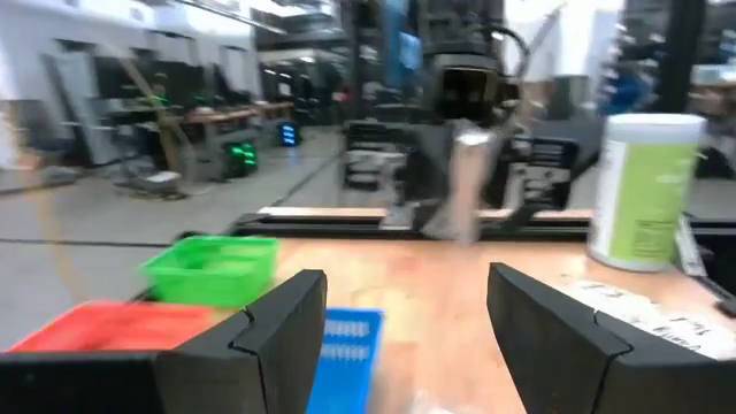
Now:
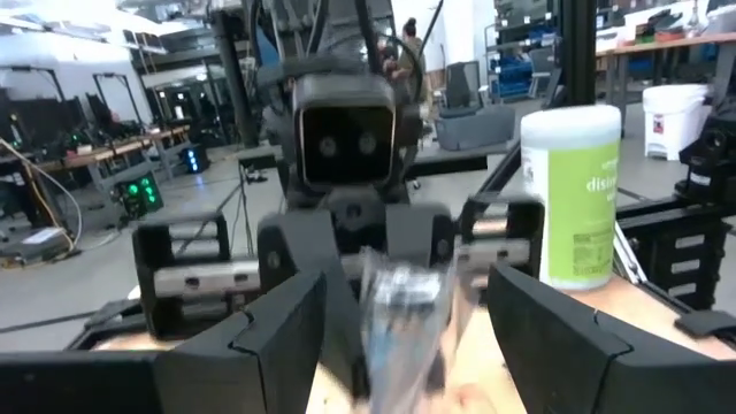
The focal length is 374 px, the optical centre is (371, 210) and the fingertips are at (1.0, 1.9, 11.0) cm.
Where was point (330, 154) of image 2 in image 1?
[452, 99]
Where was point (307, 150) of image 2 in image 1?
[441, 95]
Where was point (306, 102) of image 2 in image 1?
[445, 66]
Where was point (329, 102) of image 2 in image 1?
[458, 67]
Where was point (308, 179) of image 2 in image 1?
[437, 113]
